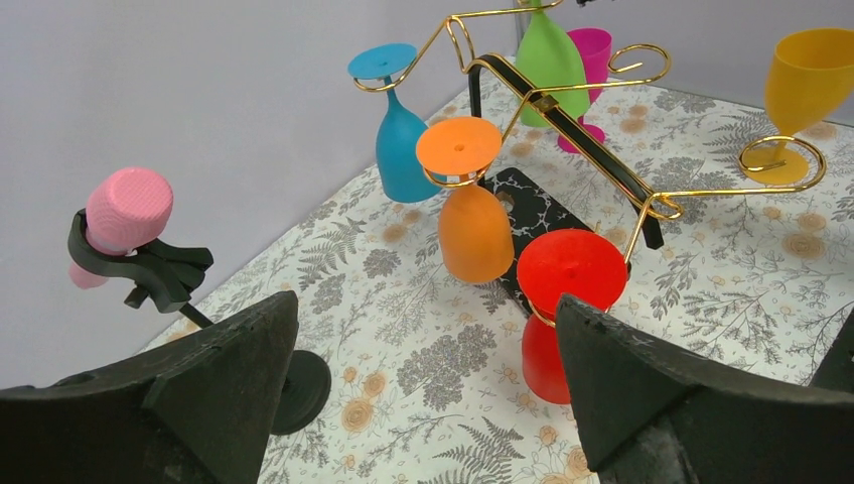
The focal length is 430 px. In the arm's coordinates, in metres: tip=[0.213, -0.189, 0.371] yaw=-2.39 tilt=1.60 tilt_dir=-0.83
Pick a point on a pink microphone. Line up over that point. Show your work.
Pink microphone: at (129, 206)
Where the gripper would land: below the picture
Offset right in the picture ≈ -0.187 m
Offset up in the picture ≈ 0.105 m
Picture right, in the arm's axes = (cos(yaw), sin(yaw)) = (cos(-2.39), sin(-2.39)) = (-0.731, -0.683)
Picture up, in the arm's axes = (-sin(yaw), cos(yaw)) = (0.683, -0.731)
Move = offset right × picture right + offset up × picture up = -0.187 × (-0.731, -0.683) + 0.105 × (0.683, -0.731) = (0.208, 0.051) m
New position = tip + move = (0.213, -0.189) + (0.208, 0.051) = (0.421, -0.138) m
Distance to move = √(0.208² + 0.051²) = 0.214 m
Lined up already (within 0.02 m)? 0.214 ≥ 0.02, so no
